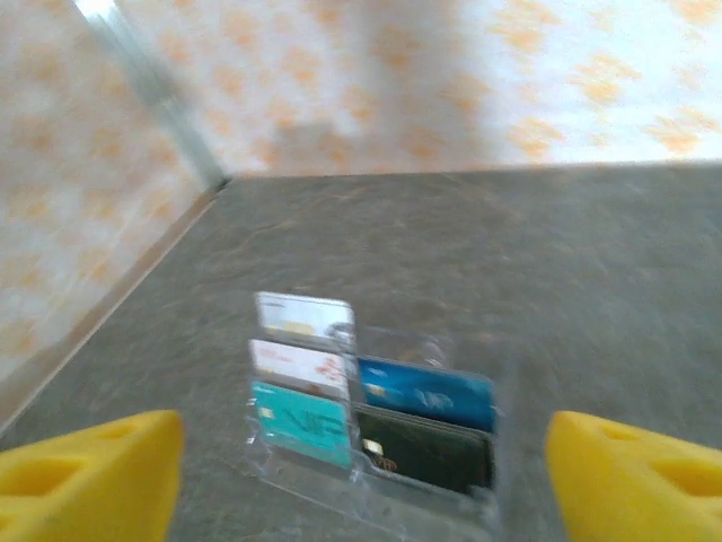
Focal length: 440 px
Prompt: Find the distance between the blue card near (428,390) and the camera. Use centimetres. Round it. Answer in a sentence.
Response: The distance between the lens and the blue card near (428,390) is 28 cm.

Prompt: Which sits closer to the camera, point (658,381) or point (252,434), in this frame? Answer in a sentence.
Response: Between point (252,434) and point (658,381), the nearer to the camera turns out to be point (658,381).

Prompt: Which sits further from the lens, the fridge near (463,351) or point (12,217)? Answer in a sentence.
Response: This image doesn't seem to have a fridge in it.

Prompt: Locate a teal card and estimate the distance from the camera (centimetres).
Response: (304,421), 32 cm

